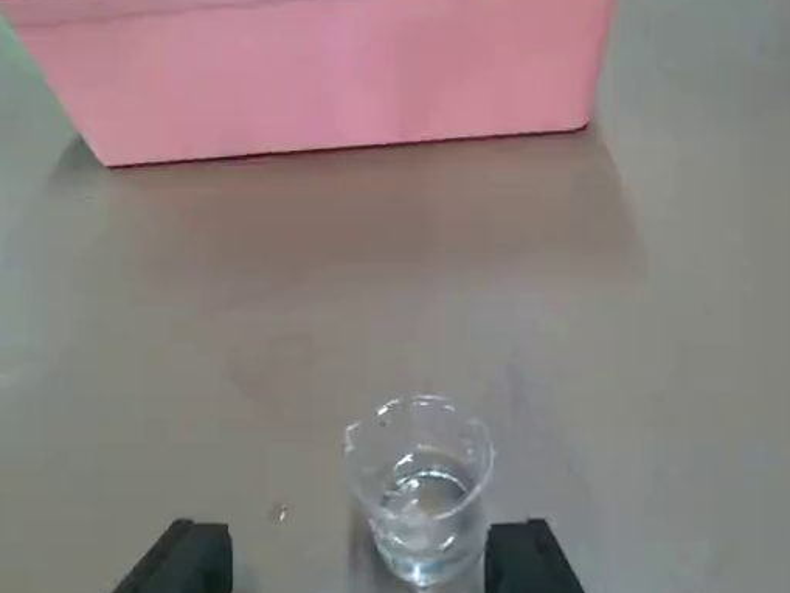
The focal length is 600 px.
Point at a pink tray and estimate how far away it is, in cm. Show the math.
Pixel: (303, 45)
Endpoints: (39, 67), (599, 67)
Apparent span = 599 - 39 = 560 px
Physical span ≈ 29.8 cm
Depth = focal length * physical span / apparent span = 600 * 29.8 / 560 = 31.9 cm
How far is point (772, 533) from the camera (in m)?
0.18
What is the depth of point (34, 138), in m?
0.41
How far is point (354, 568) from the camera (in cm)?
18.6
